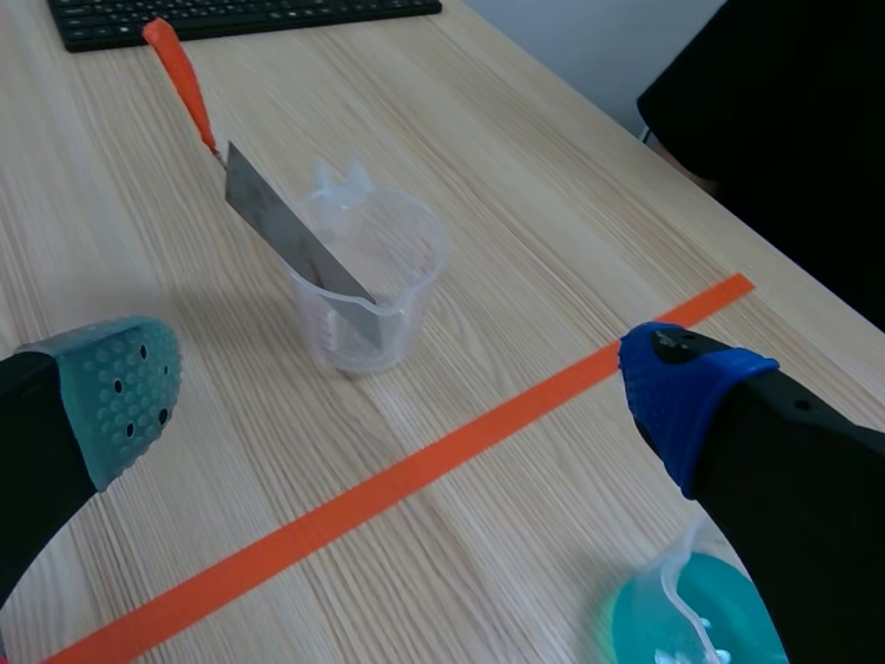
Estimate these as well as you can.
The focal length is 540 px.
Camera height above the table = 11.9 inches
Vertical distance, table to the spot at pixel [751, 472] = 9.2 inches
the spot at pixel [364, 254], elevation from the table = 1.1 inches
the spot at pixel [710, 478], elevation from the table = 8.7 inches
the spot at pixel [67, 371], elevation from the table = 8.8 inches
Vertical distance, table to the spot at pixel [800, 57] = 4.7 inches
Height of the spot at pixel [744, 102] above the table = 2.7 inches
